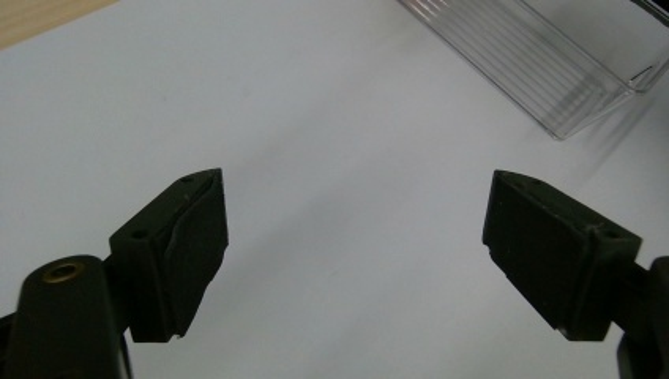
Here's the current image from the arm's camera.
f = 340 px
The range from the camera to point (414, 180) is 27 cm.
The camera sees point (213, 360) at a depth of 21 cm.
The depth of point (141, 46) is 28 cm.
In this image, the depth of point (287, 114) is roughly 28 cm.
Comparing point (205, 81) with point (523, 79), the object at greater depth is point (523, 79).
